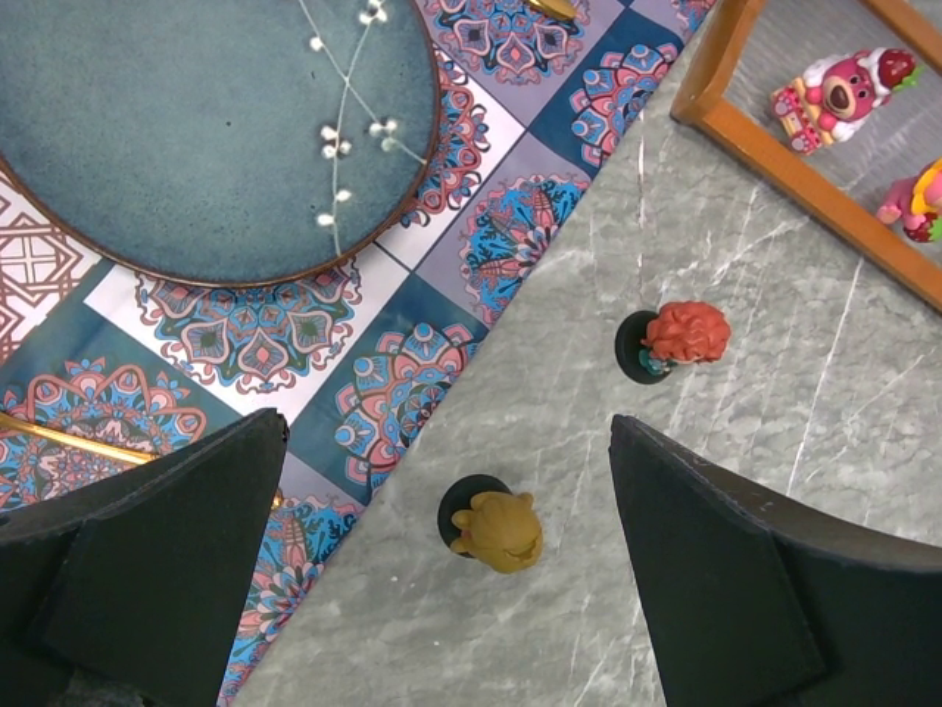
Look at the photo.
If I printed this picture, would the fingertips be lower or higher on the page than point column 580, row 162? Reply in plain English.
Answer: In the picture, the fingertips appear lower than point column 580, row 162.
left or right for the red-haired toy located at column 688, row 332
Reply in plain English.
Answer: The side of the gripper that the red-haired toy located at column 688, row 332 is on is the right.
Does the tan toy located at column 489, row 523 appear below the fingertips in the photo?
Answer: Yes.
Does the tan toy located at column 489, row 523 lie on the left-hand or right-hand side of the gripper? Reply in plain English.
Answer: The side of the gripper that the tan toy located at column 489, row 523 is on is the right.
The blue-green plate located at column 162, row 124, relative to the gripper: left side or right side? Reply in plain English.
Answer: To reach the blue-green plate located at column 162, row 124, the hand has to go left.
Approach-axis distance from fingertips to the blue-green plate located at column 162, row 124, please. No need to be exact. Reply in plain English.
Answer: The remaining forward travel before the fingers are even with the blue-green plate located at column 162, row 124 is 18 centimeters.
